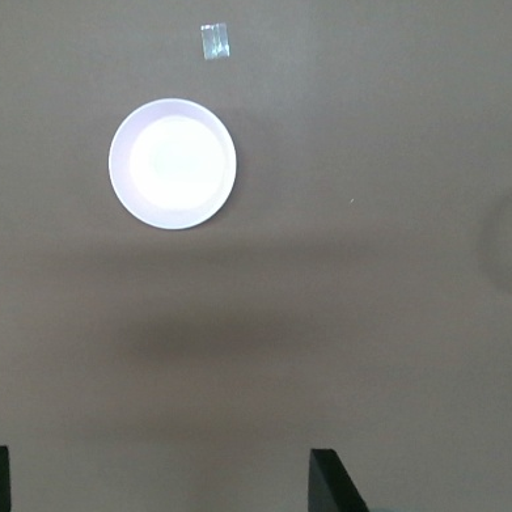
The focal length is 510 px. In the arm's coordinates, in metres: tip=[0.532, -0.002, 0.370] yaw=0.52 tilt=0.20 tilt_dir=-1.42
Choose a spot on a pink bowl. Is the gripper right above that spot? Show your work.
Pink bowl: at (172, 164)
Spot straight below the gripper: (209, 227)
Error right in the image ≈ -0.038 m
Error up in the image ≈ 0.065 m
Image right, in the arm's axes = (cos(yaw), sin(yaw)) = (cos(0.52), sin(0.52)) = (0.868, 0.497)
Image up, in the arm's axes = (-sin(yaw), cos(yaw)) = (-0.497, 0.868)
Move = error right · image right + error up · image up = -0.038 · (0.868, 0.497) + 0.065 · (-0.497, 0.868) = (-0.065, 0.038) m
Target = tip + move = (0.532, -0.002) + (-0.065, 0.038) = (0.467, 0.036) m
Length of the move = √((-0.065)² + 0.038²) = 0.075 m
Lined up (within 0.02 m)? 0.075 ≥ 0.02, so no
